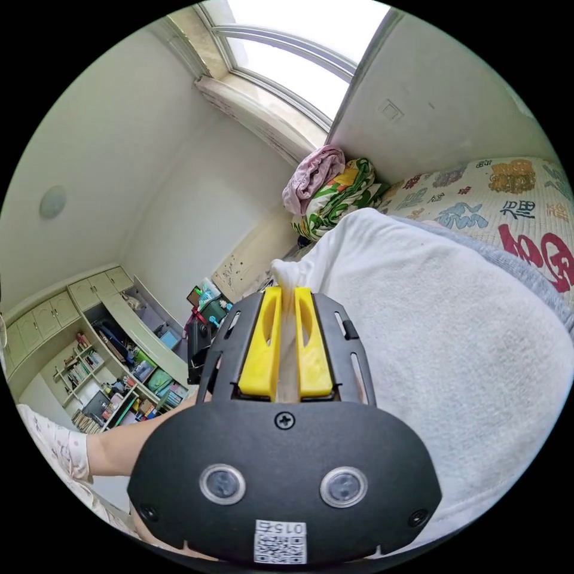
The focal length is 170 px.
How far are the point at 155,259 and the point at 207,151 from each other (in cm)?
252.3

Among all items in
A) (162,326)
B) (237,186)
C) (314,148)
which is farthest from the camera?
(162,326)

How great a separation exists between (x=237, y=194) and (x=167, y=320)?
333.5 centimetres

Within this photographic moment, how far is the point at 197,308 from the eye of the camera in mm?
3114

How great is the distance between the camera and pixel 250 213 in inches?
108.74

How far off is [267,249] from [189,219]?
5.642 feet

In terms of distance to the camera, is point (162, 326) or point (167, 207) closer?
point (167, 207)

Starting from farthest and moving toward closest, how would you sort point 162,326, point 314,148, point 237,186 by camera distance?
point 162,326 > point 237,186 > point 314,148

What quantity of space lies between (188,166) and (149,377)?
4.314 metres

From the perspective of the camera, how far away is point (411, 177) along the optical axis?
906mm

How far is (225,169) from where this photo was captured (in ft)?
7.938

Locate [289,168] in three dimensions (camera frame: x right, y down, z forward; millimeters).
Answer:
(25, -2045, 2351)

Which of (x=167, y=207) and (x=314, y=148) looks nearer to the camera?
(x=314, y=148)

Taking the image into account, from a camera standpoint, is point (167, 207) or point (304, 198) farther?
point (167, 207)

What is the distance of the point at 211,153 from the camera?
229.8 centimetres

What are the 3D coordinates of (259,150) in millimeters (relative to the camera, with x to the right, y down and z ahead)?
(-480, -2398, 2239)

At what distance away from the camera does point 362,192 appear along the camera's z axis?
47.23 inches

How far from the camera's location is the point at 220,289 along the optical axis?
3.278 m

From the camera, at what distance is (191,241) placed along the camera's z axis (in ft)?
9.777

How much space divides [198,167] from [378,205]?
319.0cm

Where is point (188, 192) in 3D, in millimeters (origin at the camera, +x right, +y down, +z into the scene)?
(-1941, -1929, 2605)

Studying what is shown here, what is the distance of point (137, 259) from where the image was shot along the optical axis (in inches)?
121.52

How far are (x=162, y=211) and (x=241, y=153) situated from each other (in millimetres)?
2014
